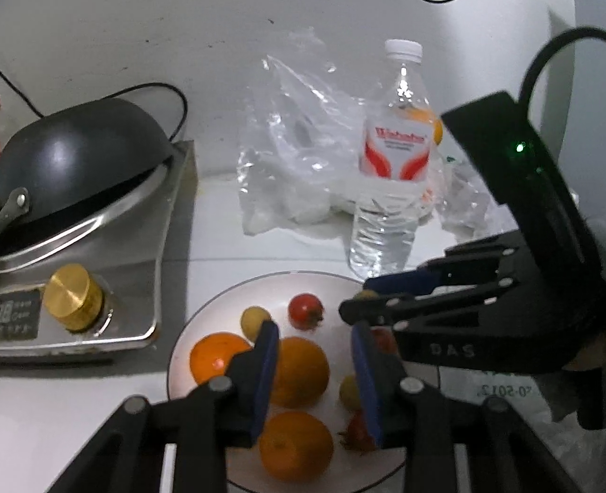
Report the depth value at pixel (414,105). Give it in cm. 19.6 cm
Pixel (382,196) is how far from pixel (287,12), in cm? 42.8 cm
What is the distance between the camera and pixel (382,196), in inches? 9.2 in
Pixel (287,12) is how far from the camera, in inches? 15.6 in
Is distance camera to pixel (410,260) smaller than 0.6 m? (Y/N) Y
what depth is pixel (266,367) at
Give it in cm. 9.1 cm
